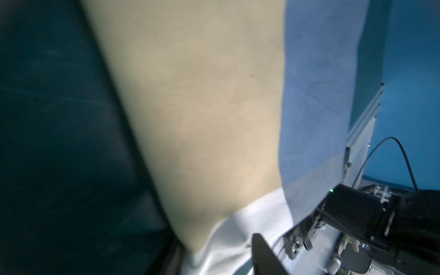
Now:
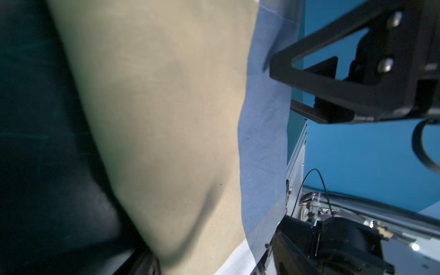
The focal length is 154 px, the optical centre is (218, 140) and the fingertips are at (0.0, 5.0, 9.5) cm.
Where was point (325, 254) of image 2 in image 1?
[404, 236]
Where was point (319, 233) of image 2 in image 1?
[393, 212]
